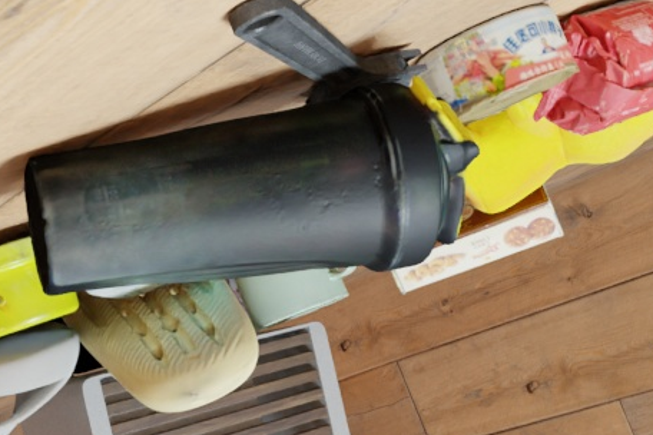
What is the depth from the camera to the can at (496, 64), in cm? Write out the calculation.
Opposite edges: (415, 82), (558, 17)
Real size across the line of sight ≈ 9.1 cm
Size in the image = sqrt((558 - 415)^2 + (82 - 17)^2) = 157 px
Focal length ≈ 1310 px
Depth = focal length * real size / size in the image = 1310 * 9.1 / 157 = 75.9 cm
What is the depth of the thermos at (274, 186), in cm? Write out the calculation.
Opposite edges: (33, 252), (473, 157)
Real size across the line of sight ≈ 22.4 cm
Size in the image = sqrt((473 - 33)^2 + (252 - 157)^2) = 450 px
Depth = focal length * real size / size in the image = 1310 * 22.4 / 450 = 65.2 cm
